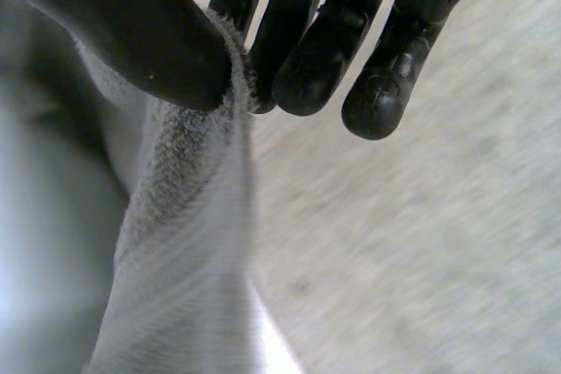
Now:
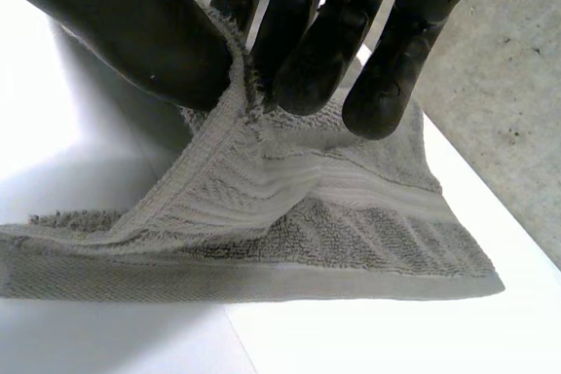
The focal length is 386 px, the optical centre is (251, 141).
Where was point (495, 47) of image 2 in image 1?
[290, 198]
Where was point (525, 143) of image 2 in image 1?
[312, 295]
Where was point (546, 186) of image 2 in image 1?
[329, 341]
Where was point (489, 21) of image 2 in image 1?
[286, 174]
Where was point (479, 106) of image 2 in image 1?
[276, 254]
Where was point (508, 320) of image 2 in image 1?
out of view
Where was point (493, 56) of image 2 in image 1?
[288, 207]
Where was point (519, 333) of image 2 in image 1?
out of view
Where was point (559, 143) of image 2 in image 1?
[338, 298]
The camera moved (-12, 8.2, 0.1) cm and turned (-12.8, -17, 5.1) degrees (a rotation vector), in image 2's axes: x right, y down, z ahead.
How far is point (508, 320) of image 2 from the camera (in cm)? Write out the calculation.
Match in image 1: out of view, so can't triangulate
Estimated depth ≈ 35.6 cm
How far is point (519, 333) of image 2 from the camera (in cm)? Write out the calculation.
Match in image 1: out of view, so can't triangulate
Estimated depth ≈ 35.4 cm
